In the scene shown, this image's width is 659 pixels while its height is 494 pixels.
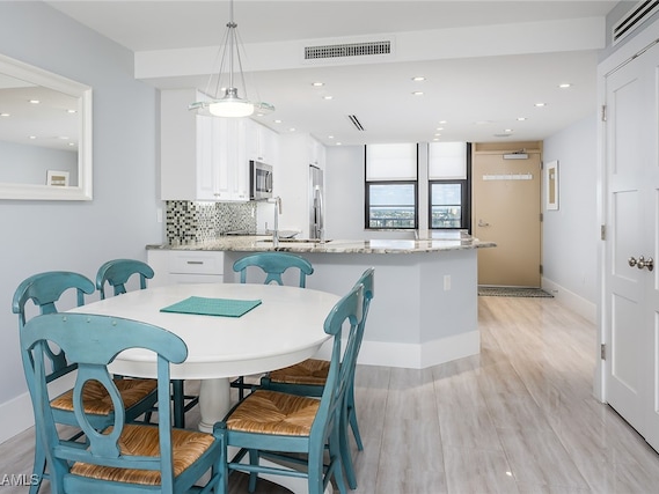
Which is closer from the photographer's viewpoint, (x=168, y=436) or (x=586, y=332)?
(x=168, y=436)

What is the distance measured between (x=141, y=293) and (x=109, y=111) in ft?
5.35

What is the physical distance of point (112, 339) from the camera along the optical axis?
1251 mm

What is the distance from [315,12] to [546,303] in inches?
191

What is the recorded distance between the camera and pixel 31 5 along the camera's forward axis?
2.78 metres

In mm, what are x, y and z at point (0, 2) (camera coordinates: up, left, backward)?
(1309, 1762, -2566)

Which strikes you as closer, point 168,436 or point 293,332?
point 168,436

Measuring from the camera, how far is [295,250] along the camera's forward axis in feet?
12.1

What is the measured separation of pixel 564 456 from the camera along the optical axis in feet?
7.58

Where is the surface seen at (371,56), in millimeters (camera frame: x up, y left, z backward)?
(1330, -290, -3332)

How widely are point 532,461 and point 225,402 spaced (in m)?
1.47

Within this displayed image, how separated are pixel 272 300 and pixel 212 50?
2228mm

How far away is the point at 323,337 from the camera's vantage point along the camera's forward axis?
1.71 metres

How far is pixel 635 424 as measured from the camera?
2568mm

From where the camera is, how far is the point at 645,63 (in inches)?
96.9

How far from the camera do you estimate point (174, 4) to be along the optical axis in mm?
2901

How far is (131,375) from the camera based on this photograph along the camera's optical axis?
1532mm

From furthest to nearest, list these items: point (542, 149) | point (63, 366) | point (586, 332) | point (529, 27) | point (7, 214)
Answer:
point (542, 149)
point (586, 332)
point (529, 27)
point (7, 214)
point (63, 366)

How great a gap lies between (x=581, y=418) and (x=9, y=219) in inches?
134

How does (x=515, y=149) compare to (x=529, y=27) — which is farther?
(x=515, y=149)

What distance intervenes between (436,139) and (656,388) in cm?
514

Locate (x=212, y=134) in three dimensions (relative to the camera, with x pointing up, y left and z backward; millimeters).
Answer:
(1016, 1058, -4329)

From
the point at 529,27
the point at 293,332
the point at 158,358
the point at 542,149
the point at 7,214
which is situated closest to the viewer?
the point at 158,358
